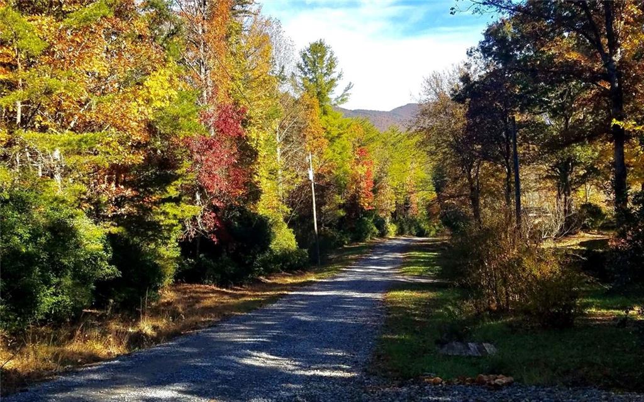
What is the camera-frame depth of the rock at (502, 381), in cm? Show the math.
Opposite edges: (492, 380), (514, 381)
Physical size across the view ≈ 31.2 cm
Size in the image = √((514 - 492)² + (381 - 380)²) = 22 px
Focal length ≈ 470 px
Depth = focal length · physical size / size in the image = 470 · 31.2 / 22 = 666.5 cm
